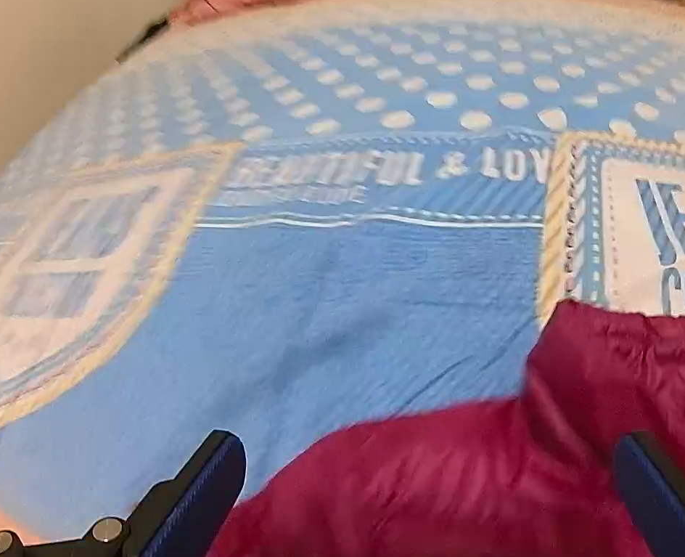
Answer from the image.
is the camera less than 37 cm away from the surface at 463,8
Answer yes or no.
No.
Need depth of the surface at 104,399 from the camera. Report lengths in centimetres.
25.7 cm.
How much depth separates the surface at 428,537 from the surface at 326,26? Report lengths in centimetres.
53.5 cm.
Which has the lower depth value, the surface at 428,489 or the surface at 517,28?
The surface at 428,489.
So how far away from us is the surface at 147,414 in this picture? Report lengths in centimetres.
24.2 cm.
